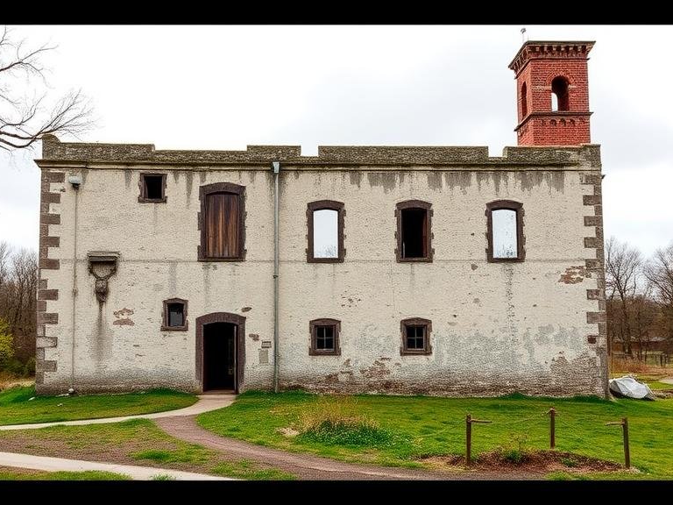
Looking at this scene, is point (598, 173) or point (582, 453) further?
point (598, 173)

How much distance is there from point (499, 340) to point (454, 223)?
394 centimetres

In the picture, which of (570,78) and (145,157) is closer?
(145,157)

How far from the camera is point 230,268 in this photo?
20.5 m

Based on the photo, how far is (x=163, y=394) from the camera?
1937 cm

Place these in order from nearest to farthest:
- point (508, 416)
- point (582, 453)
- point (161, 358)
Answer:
1. point (582, 453)
2. point (508, 416)
3. point (161, 358)

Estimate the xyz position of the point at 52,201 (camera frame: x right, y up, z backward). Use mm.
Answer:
(-8794, 1585, -20082)

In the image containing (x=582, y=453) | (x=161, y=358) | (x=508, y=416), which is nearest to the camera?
(x=582, y=453)

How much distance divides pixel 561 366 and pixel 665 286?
39552 millimetres

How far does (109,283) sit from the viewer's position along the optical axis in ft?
65.6

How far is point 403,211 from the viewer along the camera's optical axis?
70.3 ft

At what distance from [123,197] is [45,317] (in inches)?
170

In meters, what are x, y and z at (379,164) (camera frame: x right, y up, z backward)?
(1.38, 2.82, -21.12)

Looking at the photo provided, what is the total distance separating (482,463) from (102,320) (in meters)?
13.2

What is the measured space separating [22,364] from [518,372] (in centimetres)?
3411

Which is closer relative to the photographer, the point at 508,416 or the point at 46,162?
the point at 508,416

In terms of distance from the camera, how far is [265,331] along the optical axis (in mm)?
20286

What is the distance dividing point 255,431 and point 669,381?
25816mm

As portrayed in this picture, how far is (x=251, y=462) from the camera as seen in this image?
10.5 meters

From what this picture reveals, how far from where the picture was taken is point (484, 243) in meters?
21.1

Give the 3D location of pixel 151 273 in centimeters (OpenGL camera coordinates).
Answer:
(-574, -64, -2019)

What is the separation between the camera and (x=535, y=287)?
2103cm

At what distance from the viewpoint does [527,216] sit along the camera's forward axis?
21309 mm
